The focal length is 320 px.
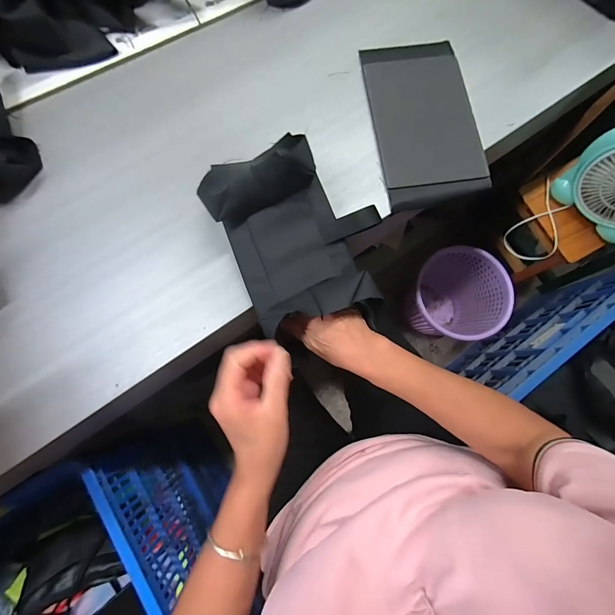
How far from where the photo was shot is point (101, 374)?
41.0cm

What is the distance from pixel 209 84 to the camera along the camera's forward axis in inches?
19.01

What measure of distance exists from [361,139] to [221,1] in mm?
337

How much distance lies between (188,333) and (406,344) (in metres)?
0.920

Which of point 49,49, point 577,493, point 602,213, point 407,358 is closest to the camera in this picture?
point 577,493

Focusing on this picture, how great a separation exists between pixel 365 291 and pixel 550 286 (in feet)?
3.549

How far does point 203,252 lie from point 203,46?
339mm

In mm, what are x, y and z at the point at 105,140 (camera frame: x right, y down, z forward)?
(-298, -247, 457)

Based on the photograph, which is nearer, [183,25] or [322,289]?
[322,289]

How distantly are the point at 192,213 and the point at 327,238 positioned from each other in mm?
196

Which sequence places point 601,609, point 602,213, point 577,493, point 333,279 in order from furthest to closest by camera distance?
point 602,213
point 333,279
point 577,493
point 601,609

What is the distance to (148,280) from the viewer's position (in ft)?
1.414

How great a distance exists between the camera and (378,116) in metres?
0.484

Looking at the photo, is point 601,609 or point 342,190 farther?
point 342,190

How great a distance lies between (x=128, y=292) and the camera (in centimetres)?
42.6

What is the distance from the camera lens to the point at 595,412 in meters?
0.646

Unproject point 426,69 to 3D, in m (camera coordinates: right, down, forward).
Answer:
(0.191, -0.385, 0.500)

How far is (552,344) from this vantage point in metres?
0.747

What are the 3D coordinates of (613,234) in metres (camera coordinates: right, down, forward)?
(0.711, -0.172, 0.738)

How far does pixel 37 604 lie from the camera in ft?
1.983

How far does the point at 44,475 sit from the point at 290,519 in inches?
16.82

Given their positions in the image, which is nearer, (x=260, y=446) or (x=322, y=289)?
(x=260, y=446)

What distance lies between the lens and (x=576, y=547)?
0.665ft
